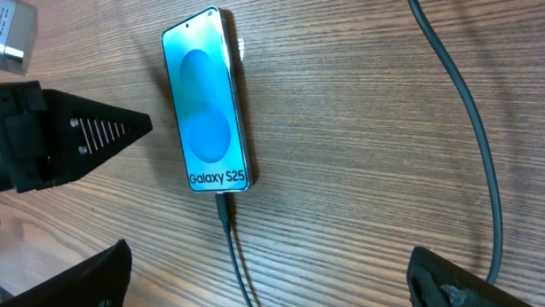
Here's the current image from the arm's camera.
[request] How much further from the camera does point <180, 41> appear to be than point <383, 228>? [inches] No need to be exact.
[reply] 2 inches
[request] Which is farther from the spot the photo was taken from, point <196, 132> or point <460, 185>?
[reply] Point <196, 132>
[request] Point <383, 228> is how far from point <180, 41>? [inches] No need to be exact.
[reply] 8 inches
[request] Compute the depth of point <197, 66> in camera coordinates. [inches] No need to be exact.
[reply] 9 inches
[request] If you measured from the camera, would point <188, 51> or point <75, 247> be closer?
[reply] Point <188, 51>
[request] Next, the distance between point <75, 247> and point <460, 185>. [inches] No need to be exact.
[reply] 19 inches
